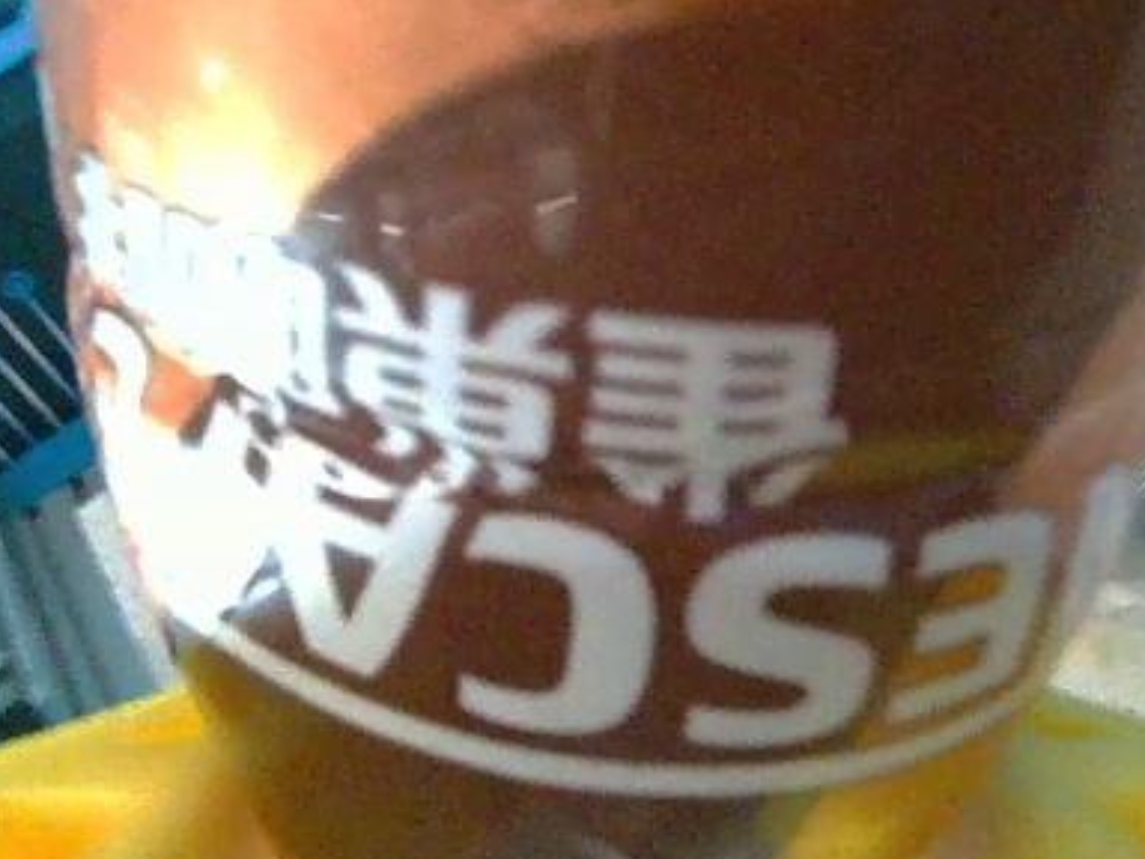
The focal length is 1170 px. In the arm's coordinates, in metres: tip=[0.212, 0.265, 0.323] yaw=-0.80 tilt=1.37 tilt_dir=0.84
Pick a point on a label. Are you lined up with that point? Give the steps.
Label: at (672, 332)
Spot straight below the gripper: (603, 729)
Offset right in the picture ≈ 0.019 m
Offset up in the picture ≈ -0.013 m (as if seen from straight overhead; perspective puts the point's pixel above the landing spot)
Picture right, in the arm's axes = (cos(yaw), sin(yaw)) = (cos(-0.80), sin(-0.80)) = (0.697, -0.717)
Picture up, in the arm's axes = (-sin(yaw), cos(yaw)) = (0.717, 0.697)
Move = offset right × picture right + offset up × picture up = 0.019 × (0.697, -0.717) + (-0.013) × (0.717, 0.697) = (0.004, -0.023) m
New position = tip + move = (0.212, 0.265) + (0.004, -0.023) = (0.216, 0.242) m
Distance to move = √(0.004² + (-0.023)²) = 0.023 m
Lined up (within 0.02 m)? 0.023 ≥ 0.02, so no
